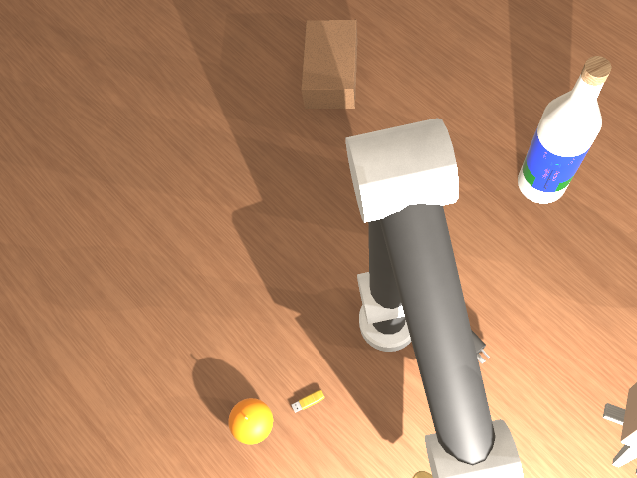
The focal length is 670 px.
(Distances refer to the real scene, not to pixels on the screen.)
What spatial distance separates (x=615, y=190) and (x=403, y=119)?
0.355m

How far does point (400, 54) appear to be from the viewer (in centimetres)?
118.2

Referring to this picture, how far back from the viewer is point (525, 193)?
105.4 cm

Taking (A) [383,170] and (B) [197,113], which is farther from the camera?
(B) [197,113]

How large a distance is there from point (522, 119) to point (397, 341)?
44.0cm

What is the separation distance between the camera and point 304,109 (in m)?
1.157

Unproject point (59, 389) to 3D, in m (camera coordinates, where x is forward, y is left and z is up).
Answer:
(1.010, 0.390, -0.227)

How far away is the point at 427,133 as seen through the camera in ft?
1.584

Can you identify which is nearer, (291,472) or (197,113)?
(291,472)

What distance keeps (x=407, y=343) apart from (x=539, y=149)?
13.02 inches

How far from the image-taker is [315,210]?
1.083 m

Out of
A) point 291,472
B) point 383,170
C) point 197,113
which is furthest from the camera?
point 197,113

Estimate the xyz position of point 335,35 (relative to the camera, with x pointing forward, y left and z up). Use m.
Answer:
(1.138, -0.030, 0.345)

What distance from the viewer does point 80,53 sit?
1246 millimetres

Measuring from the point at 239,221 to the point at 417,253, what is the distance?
617 mm

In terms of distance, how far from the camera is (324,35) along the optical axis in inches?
44.87

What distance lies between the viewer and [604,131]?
1090mm

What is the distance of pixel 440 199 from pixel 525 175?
1.903 ft

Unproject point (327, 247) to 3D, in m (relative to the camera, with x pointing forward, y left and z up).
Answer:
(1.057, -0.015, -0.013)

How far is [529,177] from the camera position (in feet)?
3.322

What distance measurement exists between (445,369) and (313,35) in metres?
0.760

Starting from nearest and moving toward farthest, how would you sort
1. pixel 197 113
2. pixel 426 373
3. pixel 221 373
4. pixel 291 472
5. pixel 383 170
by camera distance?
pixel 383 170 → pixel 426 373 → pixel 291 472 → pixel 221 373 → pixel 197 113

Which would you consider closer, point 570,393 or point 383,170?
point 383,170
